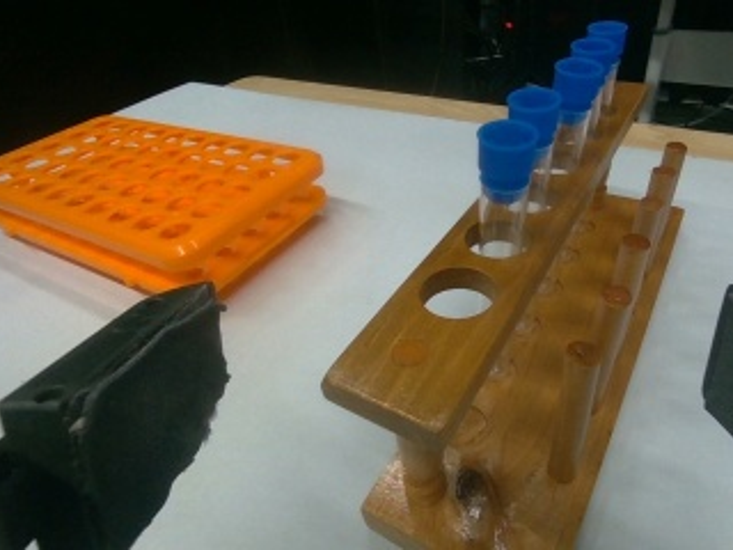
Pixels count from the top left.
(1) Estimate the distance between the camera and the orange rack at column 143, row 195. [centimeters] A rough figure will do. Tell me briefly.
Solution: 31 cm or so.
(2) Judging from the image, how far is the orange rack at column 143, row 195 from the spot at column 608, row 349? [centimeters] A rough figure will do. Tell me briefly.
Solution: Roughly 27 cm.
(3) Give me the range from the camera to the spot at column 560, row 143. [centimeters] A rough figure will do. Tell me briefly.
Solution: The depth is 19 cm.
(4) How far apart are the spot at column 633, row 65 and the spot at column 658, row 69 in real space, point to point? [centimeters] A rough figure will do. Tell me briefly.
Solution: Approximately 52 cm.
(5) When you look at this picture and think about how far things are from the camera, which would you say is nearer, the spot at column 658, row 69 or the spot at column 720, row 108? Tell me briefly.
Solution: The closer one is the spot at column 658, row 69.
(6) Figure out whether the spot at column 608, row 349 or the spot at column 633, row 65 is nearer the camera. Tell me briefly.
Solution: Looks like the spot at column 608, row 349.
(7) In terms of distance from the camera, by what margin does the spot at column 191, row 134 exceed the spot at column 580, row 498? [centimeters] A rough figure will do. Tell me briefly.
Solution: Depth difference is 22 cm.
